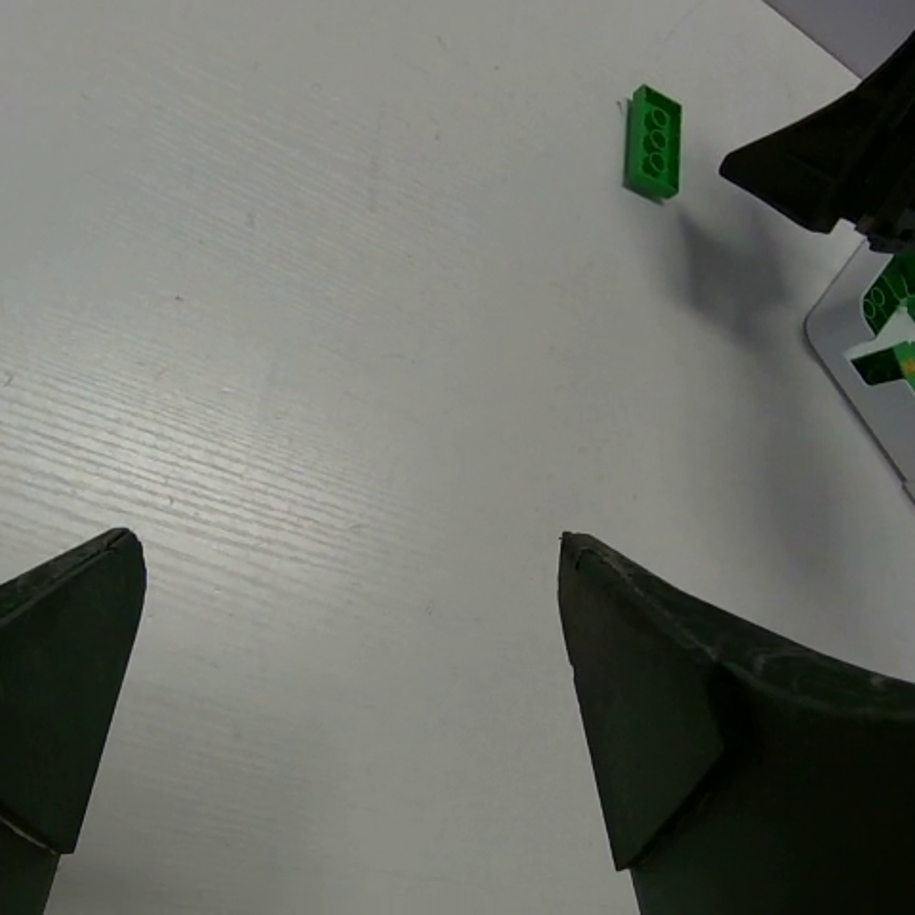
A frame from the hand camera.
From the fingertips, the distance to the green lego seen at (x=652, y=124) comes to 41 cm.
